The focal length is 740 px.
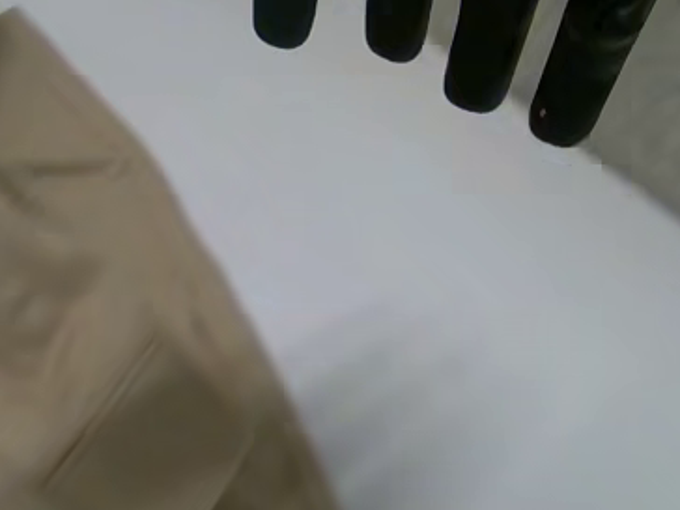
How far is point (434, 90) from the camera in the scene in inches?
25.25

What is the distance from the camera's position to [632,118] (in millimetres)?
637

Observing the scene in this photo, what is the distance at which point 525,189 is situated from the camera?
55.5 centimetres

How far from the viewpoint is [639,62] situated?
62.1 centimetres

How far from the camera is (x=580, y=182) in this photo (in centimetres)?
60.7

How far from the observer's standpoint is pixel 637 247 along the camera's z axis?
0.563 metres

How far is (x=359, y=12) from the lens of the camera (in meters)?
0.724

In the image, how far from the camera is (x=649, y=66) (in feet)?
2.028
